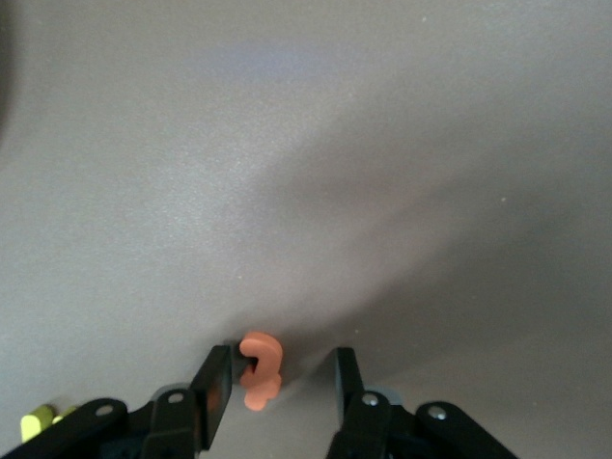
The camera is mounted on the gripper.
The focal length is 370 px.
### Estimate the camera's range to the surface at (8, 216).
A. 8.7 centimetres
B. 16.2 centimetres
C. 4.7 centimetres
B

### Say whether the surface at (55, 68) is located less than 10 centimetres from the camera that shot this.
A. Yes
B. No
B

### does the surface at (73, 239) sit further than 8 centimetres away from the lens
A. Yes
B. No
A

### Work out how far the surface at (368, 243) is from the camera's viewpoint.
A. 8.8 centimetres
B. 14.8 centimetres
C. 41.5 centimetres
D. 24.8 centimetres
B

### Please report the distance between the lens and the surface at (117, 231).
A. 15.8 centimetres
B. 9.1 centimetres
A

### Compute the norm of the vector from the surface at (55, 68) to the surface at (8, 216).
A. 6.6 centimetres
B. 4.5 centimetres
A

